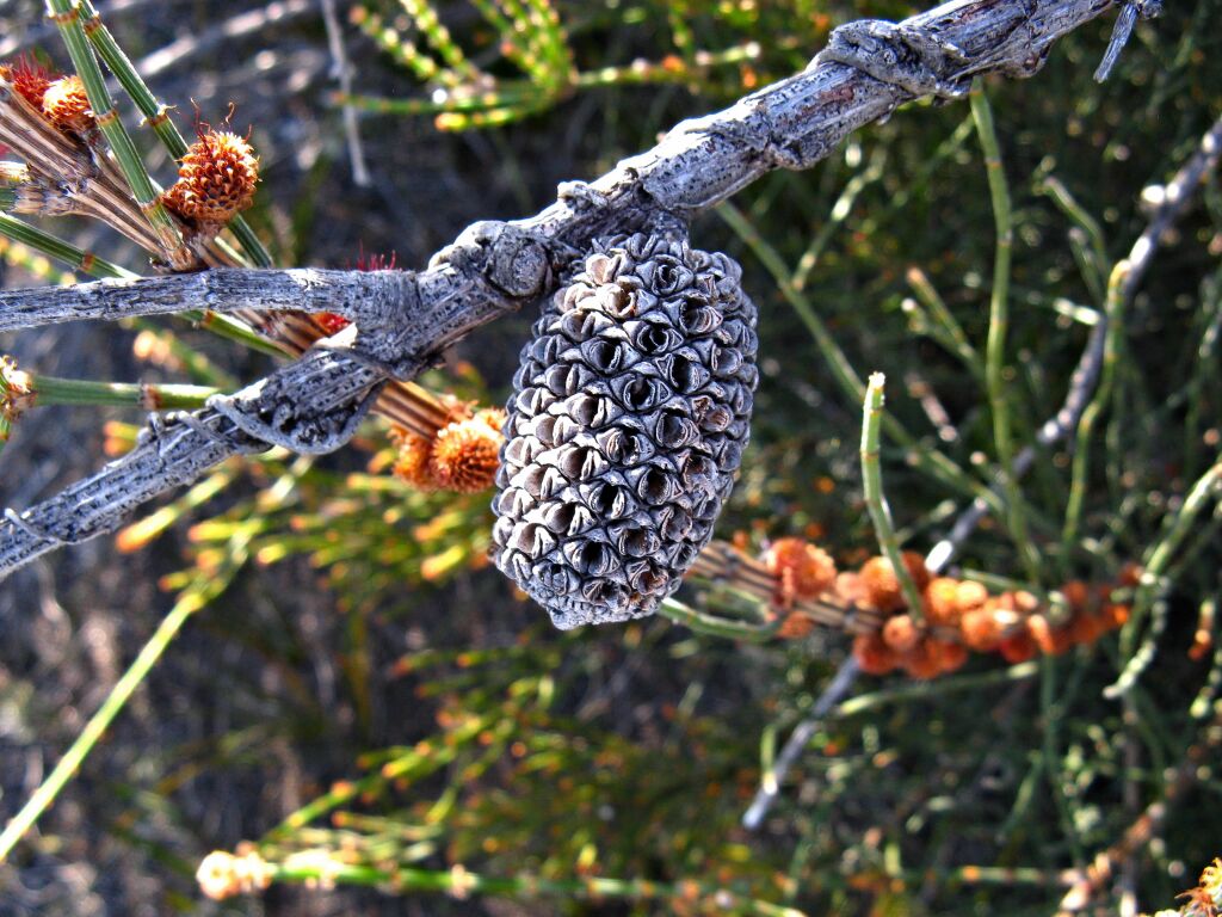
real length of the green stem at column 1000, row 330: 2.1 inches
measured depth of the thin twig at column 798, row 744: 7.4 inches
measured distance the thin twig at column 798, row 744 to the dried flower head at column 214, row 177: 3.9 inches
